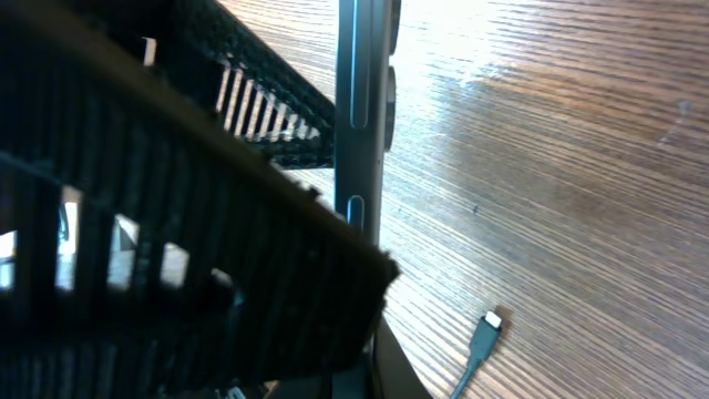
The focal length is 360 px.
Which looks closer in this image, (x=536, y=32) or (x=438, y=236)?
(x=536, y=32)

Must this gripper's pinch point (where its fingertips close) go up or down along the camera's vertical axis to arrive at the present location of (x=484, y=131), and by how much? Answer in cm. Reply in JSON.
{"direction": "up", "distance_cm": 7.0}

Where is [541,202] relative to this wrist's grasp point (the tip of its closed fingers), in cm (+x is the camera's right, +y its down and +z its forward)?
(9.1, -3.3, 7.7)

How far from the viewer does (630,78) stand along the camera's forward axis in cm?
14.2

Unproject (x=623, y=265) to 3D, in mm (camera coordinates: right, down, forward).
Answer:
(117, 29, 153)

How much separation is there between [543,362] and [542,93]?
0.134 metres

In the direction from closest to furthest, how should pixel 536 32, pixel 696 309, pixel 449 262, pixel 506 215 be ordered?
pixel 696 309
pixel 536 32
pixel 506 215
pixel 449 262

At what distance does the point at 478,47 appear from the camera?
181 mm

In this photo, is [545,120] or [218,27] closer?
[218,27]

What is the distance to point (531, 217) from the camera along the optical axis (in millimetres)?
176

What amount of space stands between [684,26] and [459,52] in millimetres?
88

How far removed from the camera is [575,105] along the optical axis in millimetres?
156

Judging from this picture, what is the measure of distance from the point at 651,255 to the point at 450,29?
0.461 feet

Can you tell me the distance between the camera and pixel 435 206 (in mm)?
212

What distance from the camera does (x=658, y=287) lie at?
0.146m

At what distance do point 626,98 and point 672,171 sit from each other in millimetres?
33

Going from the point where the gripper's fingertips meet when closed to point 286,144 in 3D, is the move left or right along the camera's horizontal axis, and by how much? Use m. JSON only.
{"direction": "left", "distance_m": 0.023}

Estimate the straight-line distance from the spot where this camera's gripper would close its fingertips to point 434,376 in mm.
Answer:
166

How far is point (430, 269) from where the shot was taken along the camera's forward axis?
221mm

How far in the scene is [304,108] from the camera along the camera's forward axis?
123mm

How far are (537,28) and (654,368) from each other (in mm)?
156

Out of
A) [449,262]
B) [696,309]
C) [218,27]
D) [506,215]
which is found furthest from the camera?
[449,262]

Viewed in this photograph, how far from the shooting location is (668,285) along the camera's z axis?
0.143 metres

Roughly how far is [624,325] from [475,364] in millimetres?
80

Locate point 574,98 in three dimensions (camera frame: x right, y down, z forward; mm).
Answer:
(98, -44, 156)

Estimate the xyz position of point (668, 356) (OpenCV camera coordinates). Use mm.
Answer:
(131, 65, 147)

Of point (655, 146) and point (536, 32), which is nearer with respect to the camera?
point (655, 146)
